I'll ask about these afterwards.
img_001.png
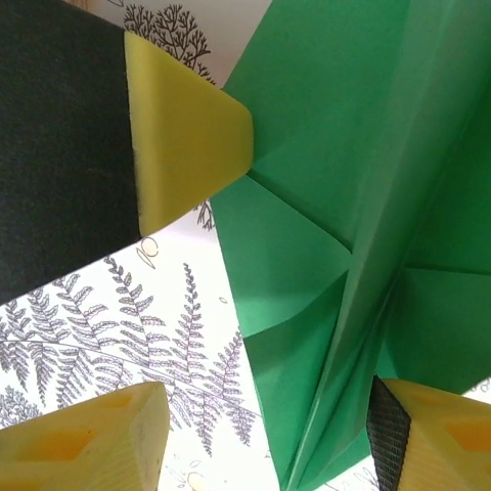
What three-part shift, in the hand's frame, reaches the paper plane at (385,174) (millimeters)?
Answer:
27 to the right, 47 up and 23 forward
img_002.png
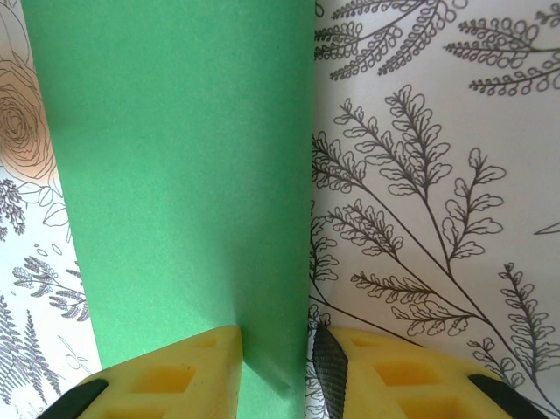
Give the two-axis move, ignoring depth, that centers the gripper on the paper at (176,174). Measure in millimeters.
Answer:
29 to the left and 42 up
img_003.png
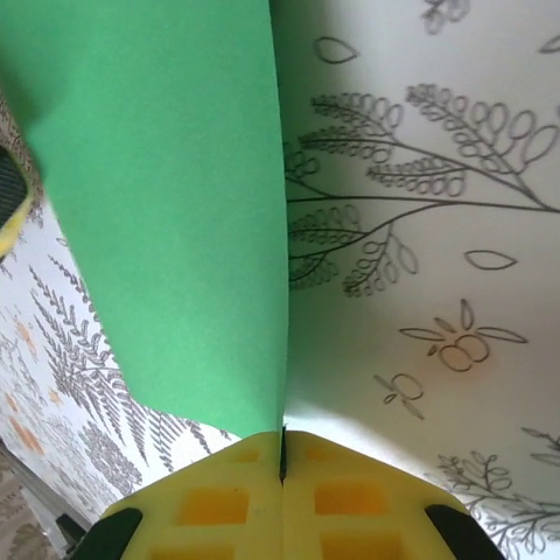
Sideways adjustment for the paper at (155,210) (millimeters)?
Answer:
29 to the left
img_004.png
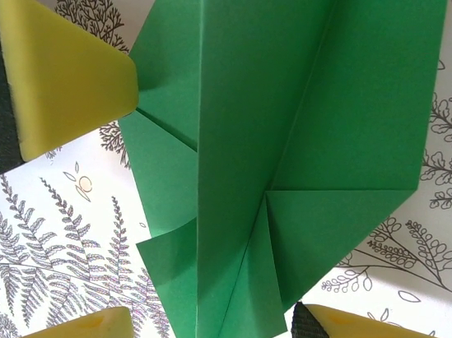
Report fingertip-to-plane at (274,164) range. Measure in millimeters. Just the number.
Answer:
50
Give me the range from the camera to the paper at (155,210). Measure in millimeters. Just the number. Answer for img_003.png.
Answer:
106
